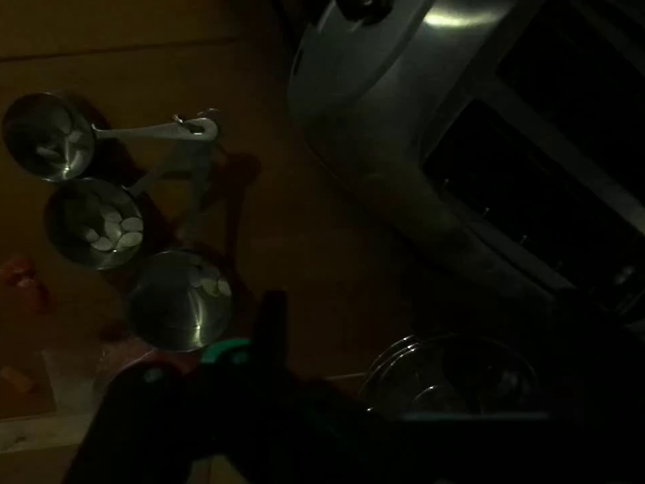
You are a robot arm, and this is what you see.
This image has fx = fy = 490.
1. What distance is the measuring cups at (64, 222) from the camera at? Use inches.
Its depth is about 14.9 in.
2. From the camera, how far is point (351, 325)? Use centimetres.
Roughly 46.0 cm from the viewpoint.
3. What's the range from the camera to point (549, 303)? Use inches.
The depth is 10.2 in.
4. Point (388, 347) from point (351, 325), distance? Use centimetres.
It comes to 4.5 cm.
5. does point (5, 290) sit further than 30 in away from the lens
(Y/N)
N
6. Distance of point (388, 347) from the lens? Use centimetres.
About 47.1 cm.
